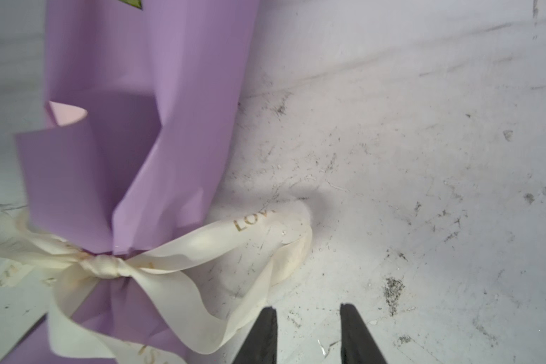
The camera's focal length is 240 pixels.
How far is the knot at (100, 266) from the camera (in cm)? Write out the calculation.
Actual size ≈ 2.7 cm
Opposite edges: (81, 266), (125, 266)
Size in pixels = 125 − 81 = 44 px
Depth = focal length × actual size / size in pixels = 240 × 2.7 / 44 = 14.7 cm
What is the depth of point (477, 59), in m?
0.24
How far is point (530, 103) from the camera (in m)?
0.23
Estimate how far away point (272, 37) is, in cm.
26.0
